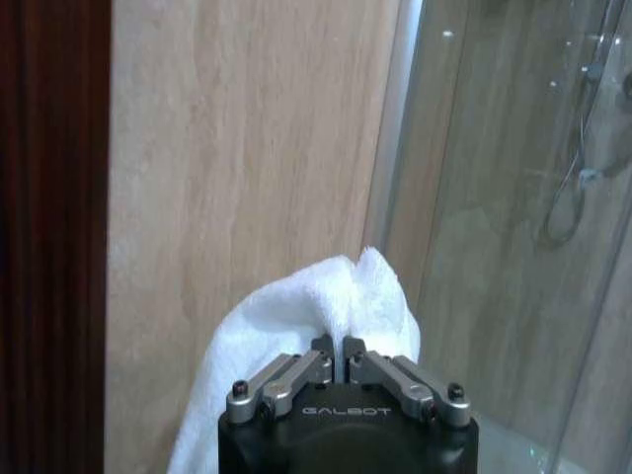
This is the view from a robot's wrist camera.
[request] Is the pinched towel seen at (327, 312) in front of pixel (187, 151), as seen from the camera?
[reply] yes
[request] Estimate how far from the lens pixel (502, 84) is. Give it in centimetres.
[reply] 54.2 centimeters
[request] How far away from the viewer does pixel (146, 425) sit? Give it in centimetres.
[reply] 31.2 centimeters
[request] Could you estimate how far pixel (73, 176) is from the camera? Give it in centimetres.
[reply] 20.1 centimeters
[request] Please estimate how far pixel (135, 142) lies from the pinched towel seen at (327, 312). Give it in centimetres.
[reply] 18.1 centimeters
